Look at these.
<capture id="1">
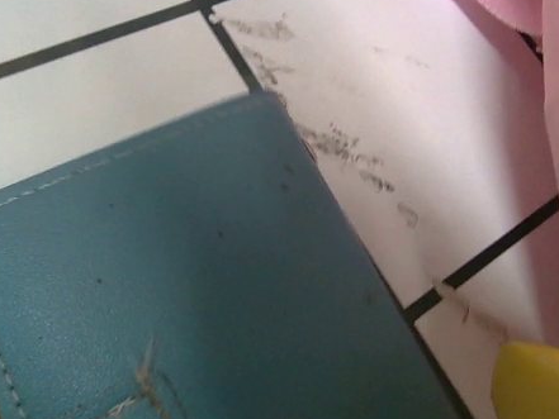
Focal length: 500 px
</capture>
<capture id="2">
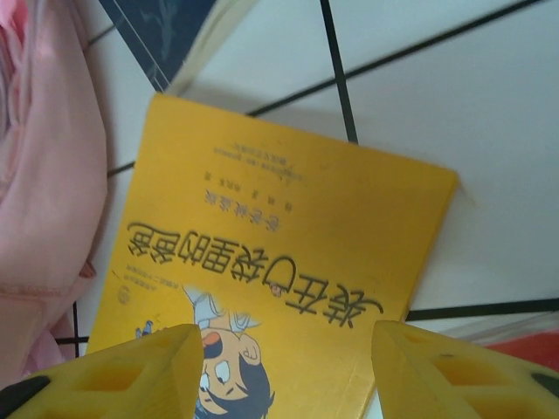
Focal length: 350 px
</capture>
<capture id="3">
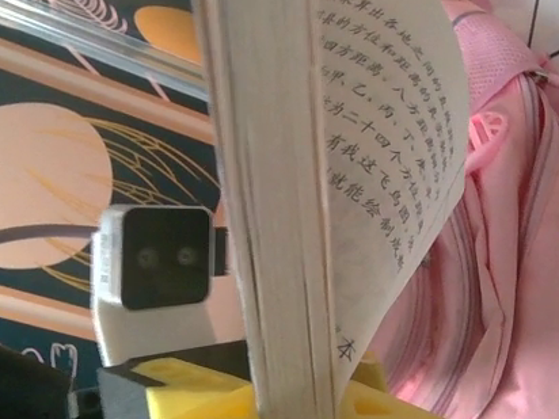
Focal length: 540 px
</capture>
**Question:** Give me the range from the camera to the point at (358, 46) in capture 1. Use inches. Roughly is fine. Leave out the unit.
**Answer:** 6

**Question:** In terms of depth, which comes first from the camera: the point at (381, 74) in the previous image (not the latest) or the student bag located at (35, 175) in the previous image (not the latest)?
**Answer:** point at (381, 74) in the previous image (not the latest)

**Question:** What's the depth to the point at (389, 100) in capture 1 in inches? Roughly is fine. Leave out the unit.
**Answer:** 6

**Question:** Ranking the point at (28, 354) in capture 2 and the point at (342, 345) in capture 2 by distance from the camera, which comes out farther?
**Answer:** point at (28, 354) in capture 2

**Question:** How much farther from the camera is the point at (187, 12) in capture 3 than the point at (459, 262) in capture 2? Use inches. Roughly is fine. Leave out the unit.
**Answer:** 23

